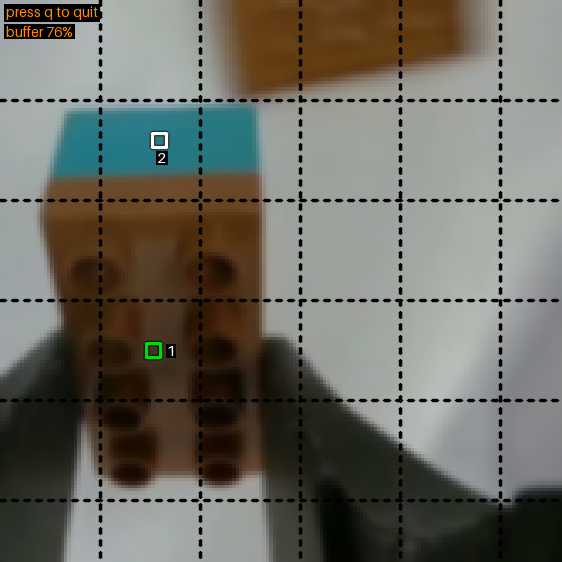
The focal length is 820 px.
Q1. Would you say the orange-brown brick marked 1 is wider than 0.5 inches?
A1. yes

